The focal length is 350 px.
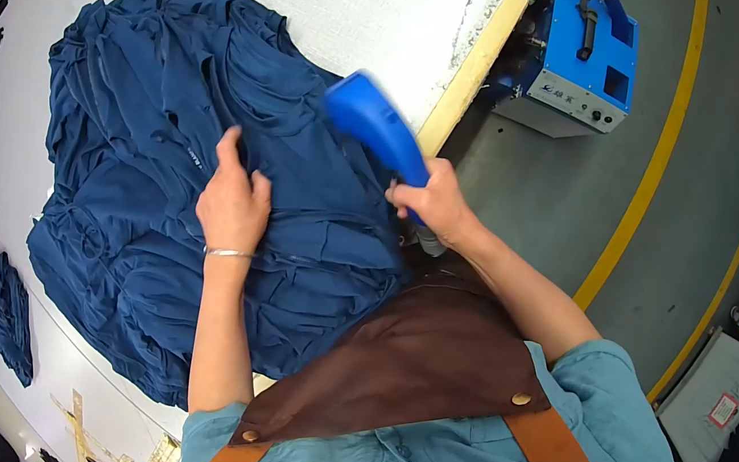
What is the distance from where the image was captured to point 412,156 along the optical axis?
36.3 centimetres

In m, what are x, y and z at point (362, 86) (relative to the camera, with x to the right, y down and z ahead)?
(-0.005, -0.153, 0.348)

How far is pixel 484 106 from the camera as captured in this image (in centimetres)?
108.3

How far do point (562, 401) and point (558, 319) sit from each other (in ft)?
0.409

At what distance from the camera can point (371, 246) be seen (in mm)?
414

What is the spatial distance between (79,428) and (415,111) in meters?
1.513

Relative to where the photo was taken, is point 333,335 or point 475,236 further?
point 333,335

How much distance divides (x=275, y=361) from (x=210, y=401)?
0.125 m

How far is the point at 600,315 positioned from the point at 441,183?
4.817 feet

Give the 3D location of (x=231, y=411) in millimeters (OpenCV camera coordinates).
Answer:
(-143, 198, 321)

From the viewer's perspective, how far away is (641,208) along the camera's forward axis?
1.179m

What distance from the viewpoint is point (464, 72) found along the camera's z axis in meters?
0.452

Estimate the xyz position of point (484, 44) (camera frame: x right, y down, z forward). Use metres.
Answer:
(0.175, -0.266, 0.439)

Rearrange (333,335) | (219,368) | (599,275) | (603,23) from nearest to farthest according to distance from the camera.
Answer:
(219,368), (333,335), (603,23), (599,275)

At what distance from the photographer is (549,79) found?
0.678m

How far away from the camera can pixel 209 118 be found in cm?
37.3

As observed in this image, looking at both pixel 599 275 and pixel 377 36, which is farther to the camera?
pixel 599 275

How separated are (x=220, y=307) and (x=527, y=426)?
0.307 metres

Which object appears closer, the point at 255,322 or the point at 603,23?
the point at 255,322

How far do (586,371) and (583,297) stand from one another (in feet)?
4.311

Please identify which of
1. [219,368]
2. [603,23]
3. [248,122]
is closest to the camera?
[219,368]

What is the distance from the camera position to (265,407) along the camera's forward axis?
0.275 metres

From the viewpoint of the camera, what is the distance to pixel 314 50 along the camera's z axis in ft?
1.524
